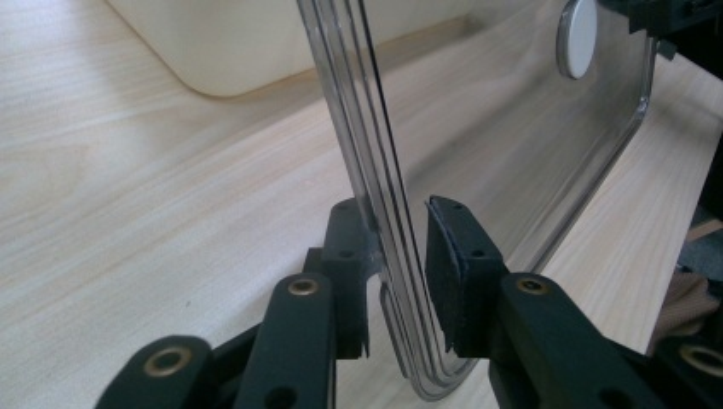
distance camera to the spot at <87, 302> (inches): 5.5
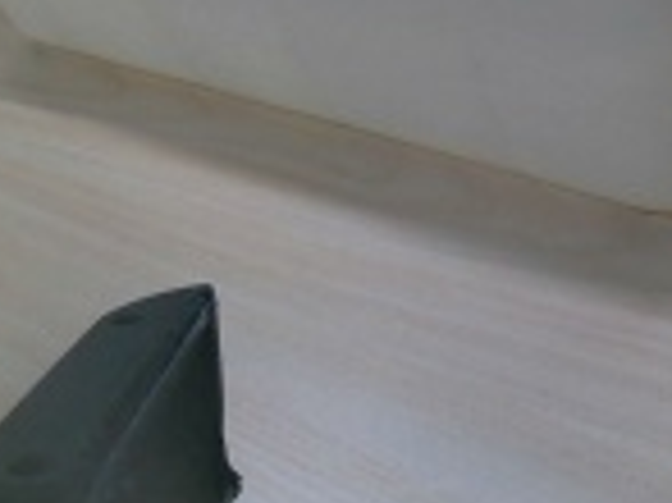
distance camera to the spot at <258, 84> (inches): 11.0
